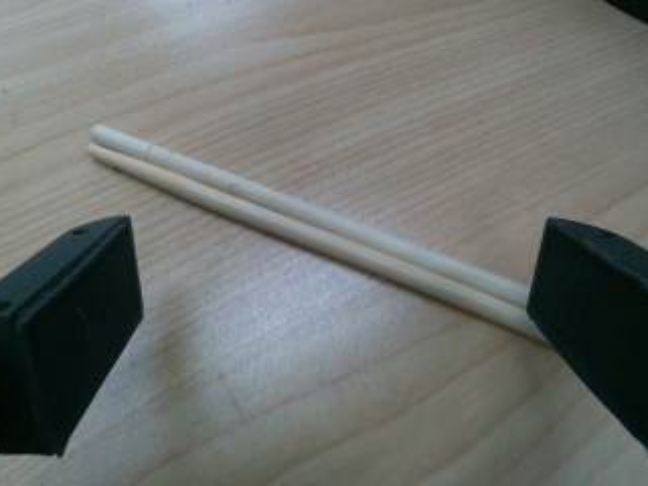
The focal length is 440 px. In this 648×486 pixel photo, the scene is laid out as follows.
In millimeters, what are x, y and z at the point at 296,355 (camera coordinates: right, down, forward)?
(-7, 28, 108)

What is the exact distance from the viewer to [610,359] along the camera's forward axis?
7.6 centimetres

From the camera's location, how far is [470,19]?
0.159m

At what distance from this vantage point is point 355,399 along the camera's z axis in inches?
4.13

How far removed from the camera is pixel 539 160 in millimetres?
135

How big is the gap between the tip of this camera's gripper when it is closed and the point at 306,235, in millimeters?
15

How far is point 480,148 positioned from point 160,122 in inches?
3.91

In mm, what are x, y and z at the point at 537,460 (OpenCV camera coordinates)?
(49, 50, 101)

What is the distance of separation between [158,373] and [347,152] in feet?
0.265

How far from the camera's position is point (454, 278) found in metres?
0.116

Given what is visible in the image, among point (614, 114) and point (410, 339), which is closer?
point (410, 339)

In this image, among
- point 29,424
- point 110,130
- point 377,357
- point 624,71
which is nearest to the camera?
point 29,424

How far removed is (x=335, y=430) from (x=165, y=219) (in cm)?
7.2

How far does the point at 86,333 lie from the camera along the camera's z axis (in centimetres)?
7.2

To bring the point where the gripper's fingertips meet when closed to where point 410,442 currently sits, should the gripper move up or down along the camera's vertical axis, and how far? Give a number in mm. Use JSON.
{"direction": "down", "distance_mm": 38}

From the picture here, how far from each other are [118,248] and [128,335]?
1.8cm

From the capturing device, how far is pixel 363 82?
146 mm

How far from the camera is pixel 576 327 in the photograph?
8.3 centimetres

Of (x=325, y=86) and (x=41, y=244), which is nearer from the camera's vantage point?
(x=41, y=244)

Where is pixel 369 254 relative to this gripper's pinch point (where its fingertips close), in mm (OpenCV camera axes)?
(7, -5, 5)

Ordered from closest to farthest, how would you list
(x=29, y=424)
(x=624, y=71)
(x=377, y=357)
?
(x=29, y=424), (x=377, y=357), (x=624, y=71)

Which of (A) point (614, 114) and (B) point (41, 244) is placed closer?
(B) point (41, 244)

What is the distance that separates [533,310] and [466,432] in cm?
3.2

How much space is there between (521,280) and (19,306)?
112mm

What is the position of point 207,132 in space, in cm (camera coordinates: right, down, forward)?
(-3.6, -3.4, 13.5)

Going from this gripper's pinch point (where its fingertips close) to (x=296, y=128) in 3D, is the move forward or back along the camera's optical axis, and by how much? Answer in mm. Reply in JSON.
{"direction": "forward", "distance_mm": 23}

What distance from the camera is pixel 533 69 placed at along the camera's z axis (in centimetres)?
15.0
